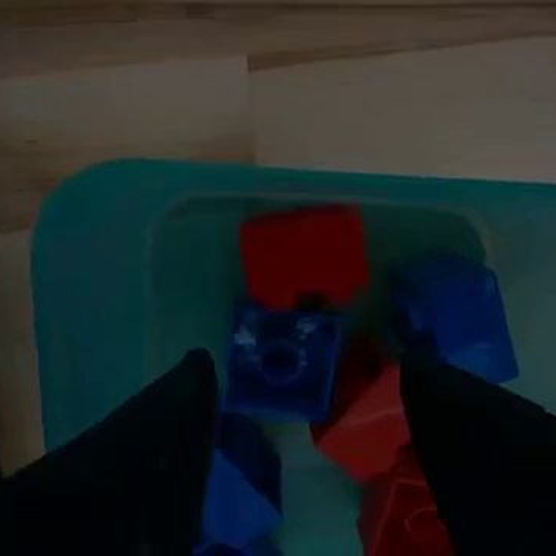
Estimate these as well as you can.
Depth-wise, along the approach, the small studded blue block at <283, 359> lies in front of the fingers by 3.0 cm.
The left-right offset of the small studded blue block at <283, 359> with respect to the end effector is 0.6 cm left.
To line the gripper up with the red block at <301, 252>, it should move 0.1 cm left and 1.8 cm up.
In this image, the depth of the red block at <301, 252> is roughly 13.1 cm.
